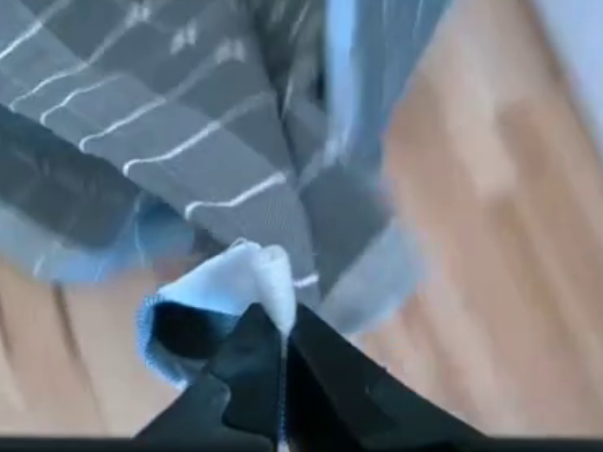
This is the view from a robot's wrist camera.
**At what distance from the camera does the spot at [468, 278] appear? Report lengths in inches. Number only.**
14.5

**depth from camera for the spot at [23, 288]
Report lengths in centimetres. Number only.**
26.8

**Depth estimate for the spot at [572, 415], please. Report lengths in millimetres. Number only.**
374

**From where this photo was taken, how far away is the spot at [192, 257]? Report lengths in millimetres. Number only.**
301

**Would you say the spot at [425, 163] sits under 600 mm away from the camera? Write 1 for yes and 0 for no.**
1

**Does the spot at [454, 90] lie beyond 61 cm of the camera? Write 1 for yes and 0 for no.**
0

